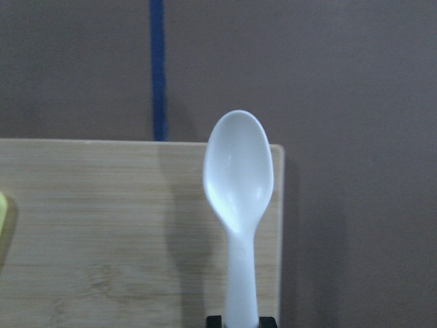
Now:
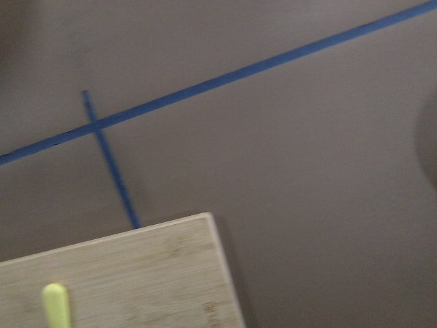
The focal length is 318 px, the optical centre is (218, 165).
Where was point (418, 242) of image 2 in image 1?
out of view
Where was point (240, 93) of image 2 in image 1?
out of view
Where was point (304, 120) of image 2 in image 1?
out of view
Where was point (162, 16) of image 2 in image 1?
out of view
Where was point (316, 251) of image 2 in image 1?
out of view
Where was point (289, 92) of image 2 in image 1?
out of view
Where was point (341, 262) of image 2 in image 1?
out of view
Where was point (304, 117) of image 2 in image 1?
out of view
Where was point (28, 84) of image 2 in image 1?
out of view
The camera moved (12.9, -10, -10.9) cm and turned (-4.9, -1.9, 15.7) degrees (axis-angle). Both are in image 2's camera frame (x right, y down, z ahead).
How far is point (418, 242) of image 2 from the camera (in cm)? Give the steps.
In image 1: out of view, so can't triangulate
Estimated depth ~ 31.4 cm
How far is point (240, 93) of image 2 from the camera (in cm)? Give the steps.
In image 1: out of view, so can't triangulate
Estimated depth ~ 31.8 cm
